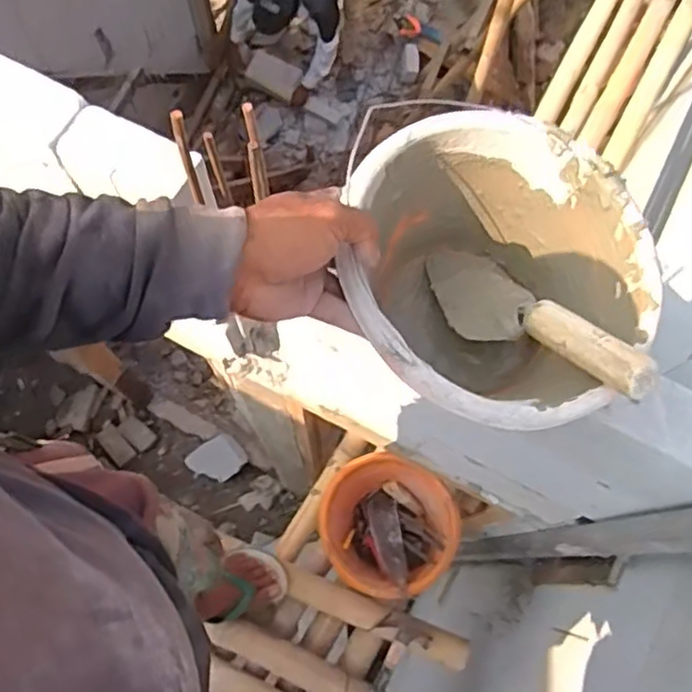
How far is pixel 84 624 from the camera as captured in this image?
0.277 metres

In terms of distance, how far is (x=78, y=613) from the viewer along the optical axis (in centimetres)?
27.5

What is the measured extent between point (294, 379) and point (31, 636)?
1021mm

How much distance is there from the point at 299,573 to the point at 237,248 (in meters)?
1.099

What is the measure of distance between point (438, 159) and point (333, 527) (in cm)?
96.1

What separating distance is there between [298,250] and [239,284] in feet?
0.149

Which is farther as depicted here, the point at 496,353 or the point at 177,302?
the point at 496,353

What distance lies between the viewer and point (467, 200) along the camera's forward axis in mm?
646

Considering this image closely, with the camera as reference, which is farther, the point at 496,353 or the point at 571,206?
the point at 496,353

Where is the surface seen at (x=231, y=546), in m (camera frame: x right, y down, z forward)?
(-0.224, 0.391, 1.310)

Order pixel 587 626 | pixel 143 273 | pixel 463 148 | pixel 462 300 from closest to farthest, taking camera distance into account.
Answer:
pixel 143 273, pixel 463 148, pixel 462 300, pixel 587 626

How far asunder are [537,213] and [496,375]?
161 millimetres

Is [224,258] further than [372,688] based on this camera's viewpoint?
No

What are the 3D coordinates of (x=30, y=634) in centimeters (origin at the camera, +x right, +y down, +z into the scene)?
(-11.3, 10.3, 23.9)

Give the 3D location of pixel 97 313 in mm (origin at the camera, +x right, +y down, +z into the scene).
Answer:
(-152, -20, 415)

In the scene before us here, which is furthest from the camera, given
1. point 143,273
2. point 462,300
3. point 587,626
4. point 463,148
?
point 587,626

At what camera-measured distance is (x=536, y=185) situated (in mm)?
590

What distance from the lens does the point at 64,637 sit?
25.9 centimetres

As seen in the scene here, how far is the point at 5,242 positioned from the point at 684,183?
2202 millimetres

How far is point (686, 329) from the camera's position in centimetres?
124.4

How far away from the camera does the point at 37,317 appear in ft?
1.324

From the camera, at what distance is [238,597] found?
1283 mm

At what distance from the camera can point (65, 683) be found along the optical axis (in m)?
0.247
